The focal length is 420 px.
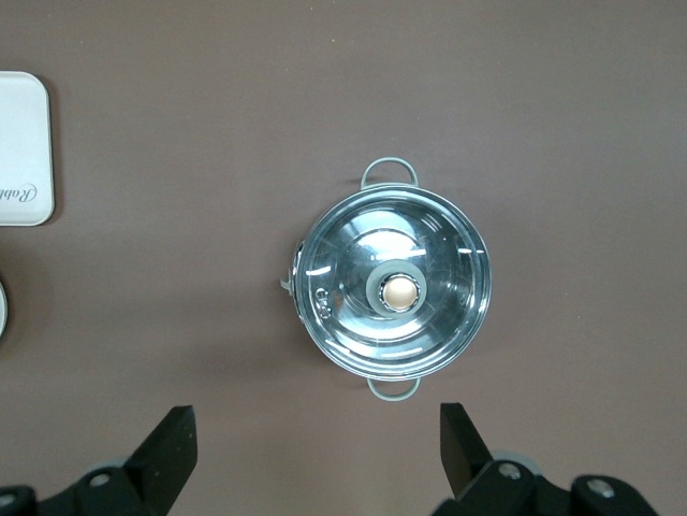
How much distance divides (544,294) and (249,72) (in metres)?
0.559

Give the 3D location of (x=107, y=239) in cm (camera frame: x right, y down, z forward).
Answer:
(-36.1, -3.1, 62.5)

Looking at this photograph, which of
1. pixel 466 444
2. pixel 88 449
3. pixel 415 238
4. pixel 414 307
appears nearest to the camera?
pixel 466 444

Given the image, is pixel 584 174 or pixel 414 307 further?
pixel 584 174

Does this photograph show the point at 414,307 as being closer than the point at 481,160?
Yes

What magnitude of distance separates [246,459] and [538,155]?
0.655 metres

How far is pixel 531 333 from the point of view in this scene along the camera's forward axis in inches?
25.56

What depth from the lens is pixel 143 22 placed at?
1.965ft

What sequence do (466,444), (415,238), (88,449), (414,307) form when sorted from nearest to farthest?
(466,444)
(414,307)
(415,238)
(88,449)

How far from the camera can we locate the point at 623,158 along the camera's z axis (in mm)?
628

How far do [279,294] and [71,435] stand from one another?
15.77 inches

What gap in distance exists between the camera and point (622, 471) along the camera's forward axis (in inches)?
26.42

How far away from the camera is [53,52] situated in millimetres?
600

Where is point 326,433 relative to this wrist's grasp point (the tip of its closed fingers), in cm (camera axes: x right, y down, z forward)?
(-2.0, 21.6, 49.3)

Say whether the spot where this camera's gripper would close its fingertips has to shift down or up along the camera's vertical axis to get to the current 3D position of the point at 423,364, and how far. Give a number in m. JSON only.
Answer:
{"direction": "down", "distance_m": 0.079}

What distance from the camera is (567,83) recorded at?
2.024ft

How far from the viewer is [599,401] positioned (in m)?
0.661

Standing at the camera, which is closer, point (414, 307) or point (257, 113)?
point (414, 307)

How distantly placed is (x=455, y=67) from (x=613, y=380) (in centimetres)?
54.8

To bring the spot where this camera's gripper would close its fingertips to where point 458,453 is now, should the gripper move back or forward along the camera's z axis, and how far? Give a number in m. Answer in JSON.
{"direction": "back", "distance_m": 0.040}

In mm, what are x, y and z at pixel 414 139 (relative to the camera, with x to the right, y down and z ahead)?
(103, -180, 620)

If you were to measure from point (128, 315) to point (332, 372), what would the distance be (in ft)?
1.072

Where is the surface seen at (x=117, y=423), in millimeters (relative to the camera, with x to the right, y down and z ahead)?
(-361, 257, 649)

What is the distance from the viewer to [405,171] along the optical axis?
2.050 feet

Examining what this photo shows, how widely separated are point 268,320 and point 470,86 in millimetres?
466

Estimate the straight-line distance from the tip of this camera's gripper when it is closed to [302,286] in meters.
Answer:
0.398

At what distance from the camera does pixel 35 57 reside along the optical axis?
600mm
